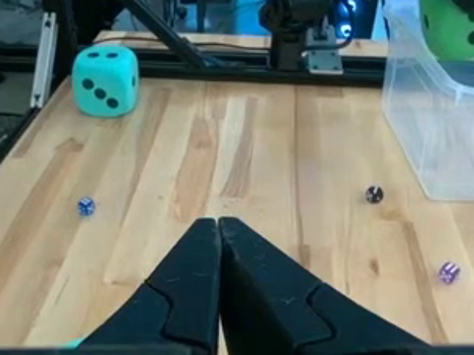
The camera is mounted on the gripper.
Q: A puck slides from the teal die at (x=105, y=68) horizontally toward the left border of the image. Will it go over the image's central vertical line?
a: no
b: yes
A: a
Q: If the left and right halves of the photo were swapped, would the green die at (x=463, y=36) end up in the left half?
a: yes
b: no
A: a
